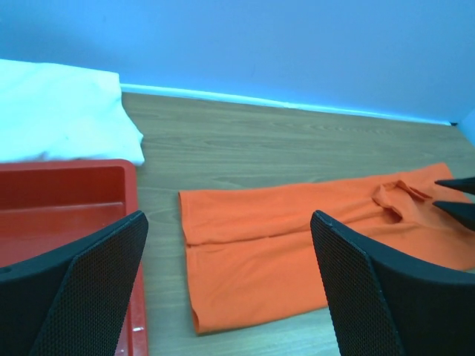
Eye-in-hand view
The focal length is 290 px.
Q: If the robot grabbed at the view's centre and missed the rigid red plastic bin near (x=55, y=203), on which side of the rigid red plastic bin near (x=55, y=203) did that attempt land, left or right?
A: right
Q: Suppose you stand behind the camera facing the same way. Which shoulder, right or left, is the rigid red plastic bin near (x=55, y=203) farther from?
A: right
